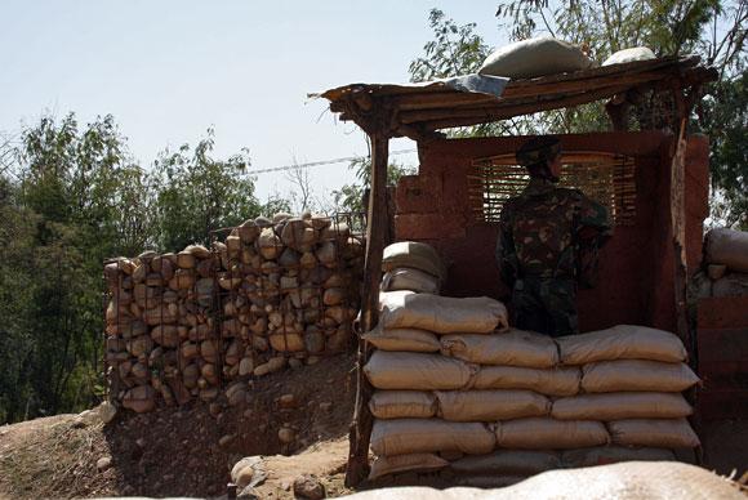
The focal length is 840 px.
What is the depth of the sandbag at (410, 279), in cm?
540.6
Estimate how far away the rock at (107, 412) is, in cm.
931.2
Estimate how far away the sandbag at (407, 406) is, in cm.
471.9
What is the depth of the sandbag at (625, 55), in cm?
538.3
